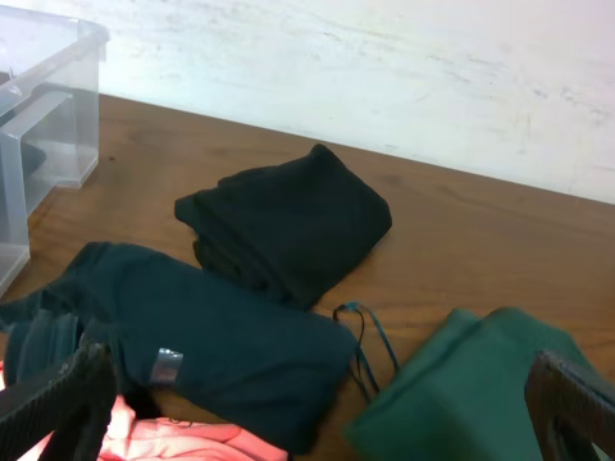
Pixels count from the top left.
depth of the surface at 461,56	54.2 cm
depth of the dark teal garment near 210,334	24.4 cm
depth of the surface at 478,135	59.9 cm
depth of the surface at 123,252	31.6 cm
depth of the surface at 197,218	34.1 cm
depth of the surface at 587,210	59.7 cm
